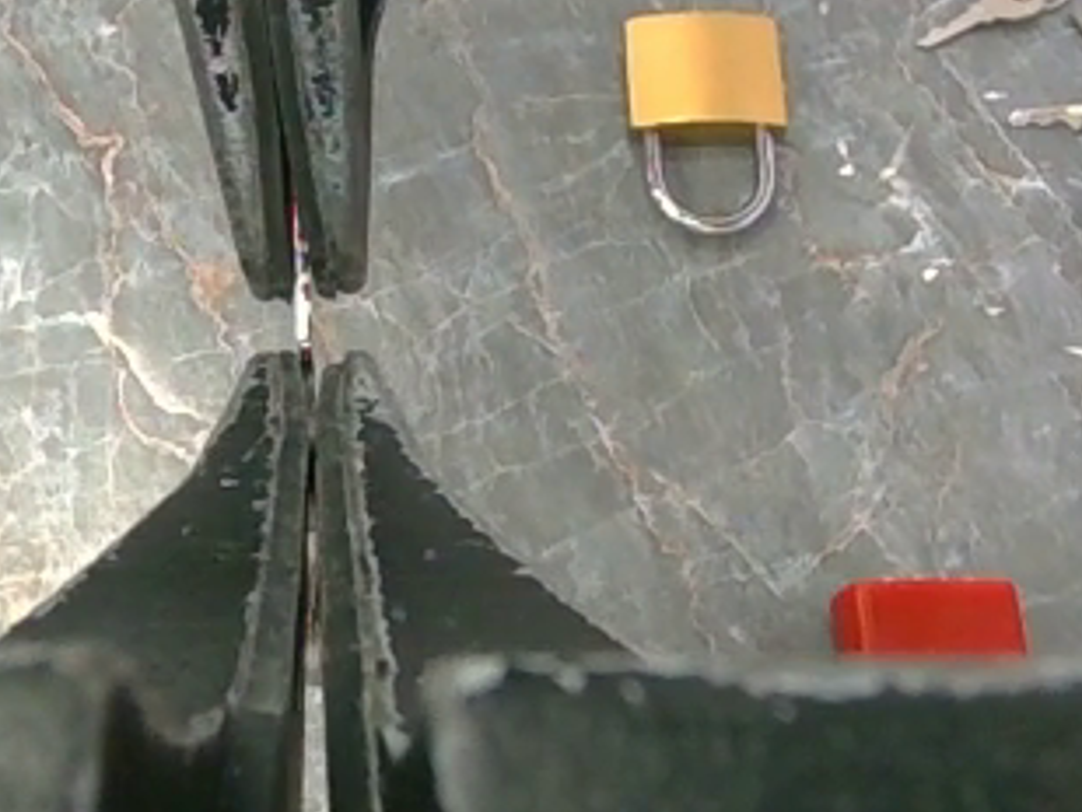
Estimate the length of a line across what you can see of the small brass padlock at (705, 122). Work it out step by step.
Real size ≈ 3.6 cm
Edge pixels: (632, 126), (786, 118)
Size in pixels = sqrt((786 - 632)^2 + (126 - 118)^2) = 154 px
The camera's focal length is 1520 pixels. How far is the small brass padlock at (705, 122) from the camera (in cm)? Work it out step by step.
Distance = focal length * real size / size in pixels = 1520 * 3.6 / 154 = 35.5 cm
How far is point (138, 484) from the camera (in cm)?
32.9
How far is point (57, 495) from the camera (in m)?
0.329
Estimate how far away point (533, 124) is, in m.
0.368
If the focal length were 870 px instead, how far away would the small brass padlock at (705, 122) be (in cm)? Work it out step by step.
Distance = focal length * real size / size in pixels = 870 * 3.6 / 154 = 20.3 cm
